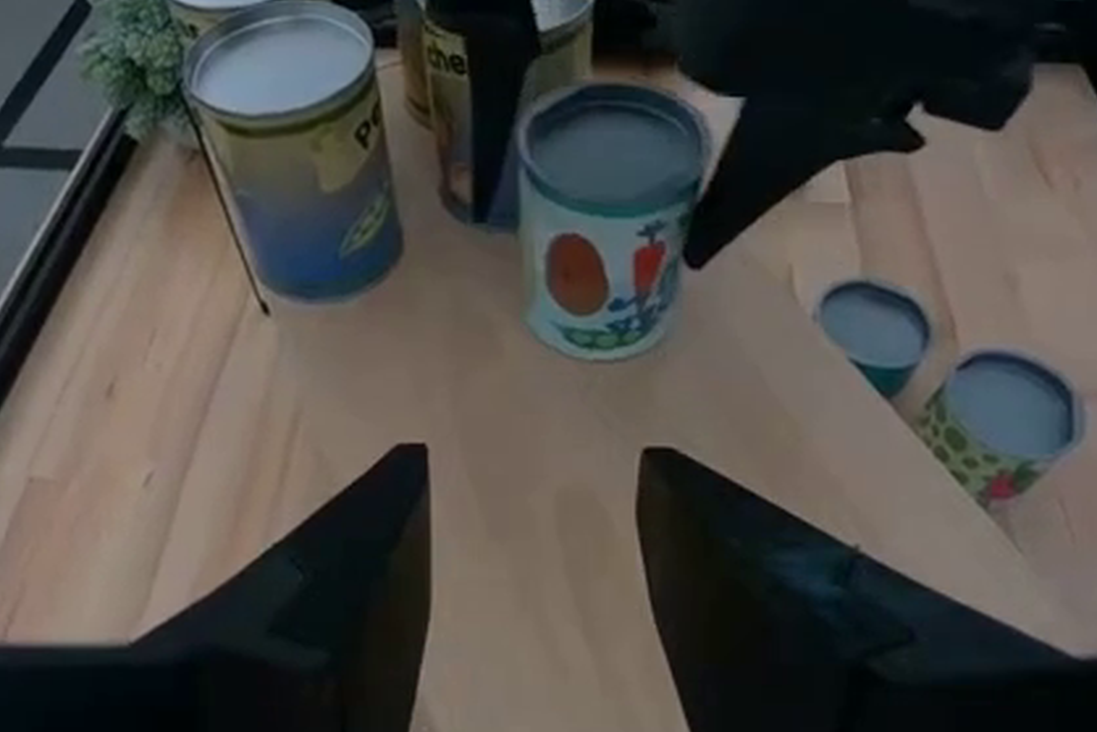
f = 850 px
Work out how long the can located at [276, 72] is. 4.5 in
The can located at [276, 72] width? 2.5 in
